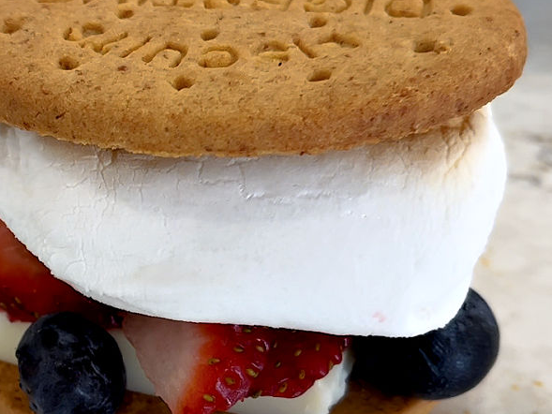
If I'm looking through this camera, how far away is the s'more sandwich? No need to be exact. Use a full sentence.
As far as I can tell, the s'more sandwich is 17 cm from the camera.
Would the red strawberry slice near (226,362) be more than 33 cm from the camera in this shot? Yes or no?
No.
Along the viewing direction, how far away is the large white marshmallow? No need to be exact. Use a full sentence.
The camera sees the large white marshmallow at a depth of 17 cm.
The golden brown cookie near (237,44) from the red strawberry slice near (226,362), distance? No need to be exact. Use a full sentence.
The distance separating the golden brown cookie near (237,44) and the red strawberry slice near (226,362) is roughly 4 cm.
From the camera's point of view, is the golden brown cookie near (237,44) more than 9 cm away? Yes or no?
Yes.
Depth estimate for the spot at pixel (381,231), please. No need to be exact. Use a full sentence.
Looking through the camera, the spot at pixel (381,231) is about 17 cm away.
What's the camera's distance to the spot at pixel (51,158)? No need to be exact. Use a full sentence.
Relative to the camera, the spot at pixel (51,158) sits at a depth of 18 cm.
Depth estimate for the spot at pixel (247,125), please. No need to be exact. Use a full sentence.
The depth of the spot at pixel (247,125) is 16 cm.
